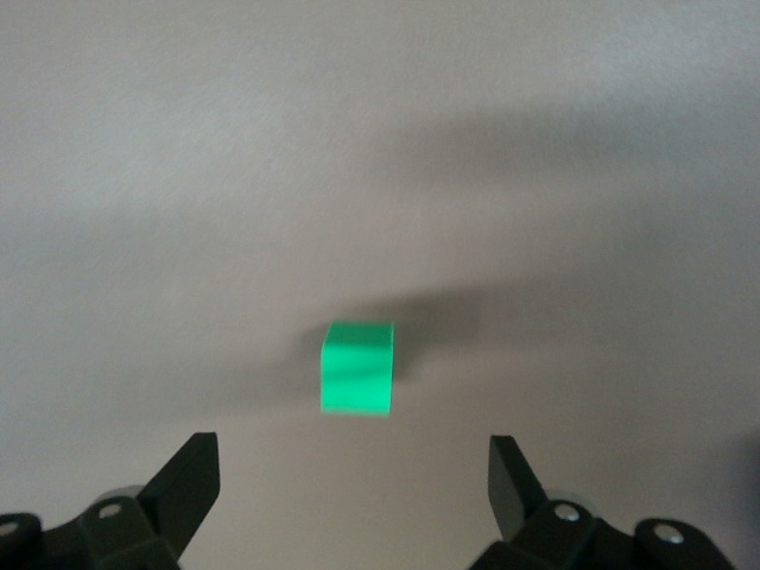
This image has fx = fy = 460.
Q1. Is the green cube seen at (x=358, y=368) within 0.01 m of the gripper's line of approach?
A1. No.

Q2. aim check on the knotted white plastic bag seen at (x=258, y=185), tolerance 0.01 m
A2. I can't tell, because I don't see any knotted white plastic bag.

